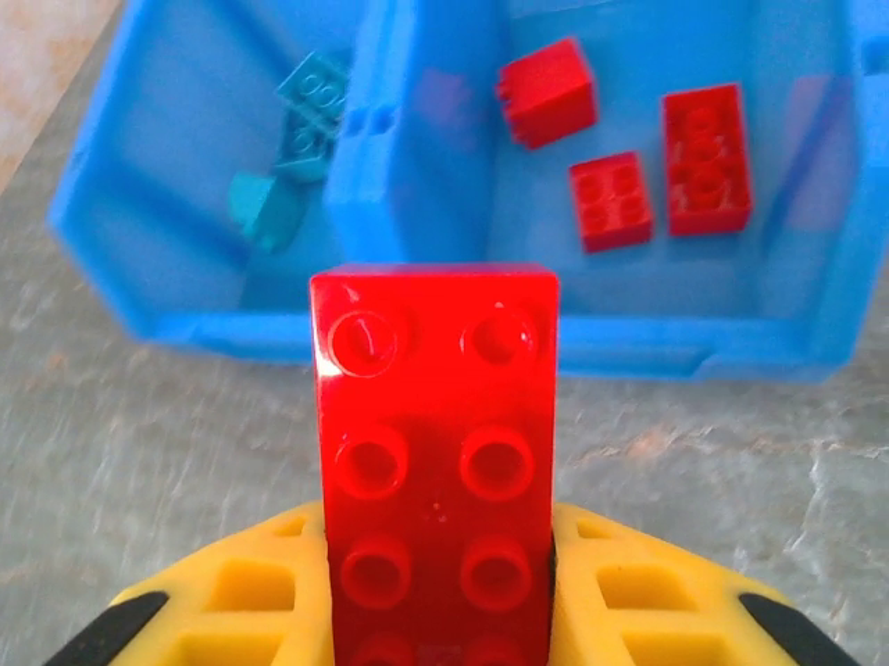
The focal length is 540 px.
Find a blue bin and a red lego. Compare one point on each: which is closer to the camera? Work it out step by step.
Blue bin: at (431, 183), depth ≈ 21.4 cm
Red lego: at (436, 357), depth ≈ 7.0 cm
Depths: 7.0 < 21.4
Closer: red lego
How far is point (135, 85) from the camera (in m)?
0.259
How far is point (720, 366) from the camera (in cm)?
18.7
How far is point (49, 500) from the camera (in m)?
0.331
